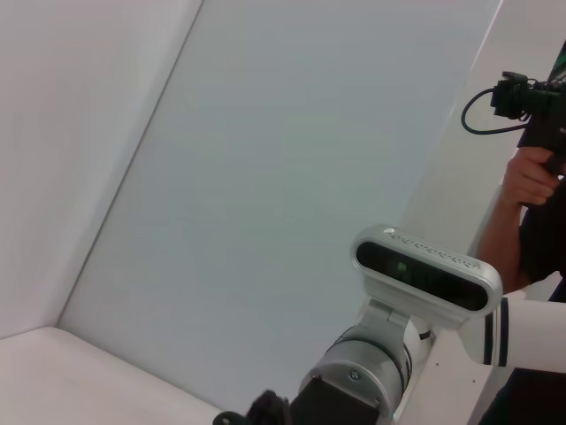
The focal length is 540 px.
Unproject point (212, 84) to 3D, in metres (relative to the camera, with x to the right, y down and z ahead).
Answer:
(-0.090, -0.182, 0.753)

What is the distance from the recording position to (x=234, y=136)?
2.464 feet

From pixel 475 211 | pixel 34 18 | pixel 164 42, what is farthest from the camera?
pixel 475 211

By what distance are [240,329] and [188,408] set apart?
0.122 m

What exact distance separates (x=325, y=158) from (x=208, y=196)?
172 millimetres

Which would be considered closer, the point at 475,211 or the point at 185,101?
the point at 185,101

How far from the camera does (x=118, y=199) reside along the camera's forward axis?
0.772 m

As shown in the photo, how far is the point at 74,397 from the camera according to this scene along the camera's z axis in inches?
24.30

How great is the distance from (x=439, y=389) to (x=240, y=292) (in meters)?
1.011

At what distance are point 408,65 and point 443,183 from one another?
84.7 cm

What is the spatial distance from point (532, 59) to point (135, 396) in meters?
1.424

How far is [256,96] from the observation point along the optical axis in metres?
0.746

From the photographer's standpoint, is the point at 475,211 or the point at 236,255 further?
the point at 475,211

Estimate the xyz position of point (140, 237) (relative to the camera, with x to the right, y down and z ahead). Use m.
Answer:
(-0.195, 0.033, 0.770)

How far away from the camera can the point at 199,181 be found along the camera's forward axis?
758 millimetres

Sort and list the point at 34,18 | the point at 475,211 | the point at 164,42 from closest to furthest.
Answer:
the point at 34,18 < the point at 164,42 < the point at 475,211

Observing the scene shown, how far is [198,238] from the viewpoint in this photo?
75.9 cm

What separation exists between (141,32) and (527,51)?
1284mm

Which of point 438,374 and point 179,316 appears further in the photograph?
point 438,374

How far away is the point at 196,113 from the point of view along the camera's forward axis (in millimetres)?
757

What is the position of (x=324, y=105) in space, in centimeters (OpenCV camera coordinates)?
(6.4, -14.8, 73.4)

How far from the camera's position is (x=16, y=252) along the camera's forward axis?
2.036ft

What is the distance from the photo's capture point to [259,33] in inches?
29.24
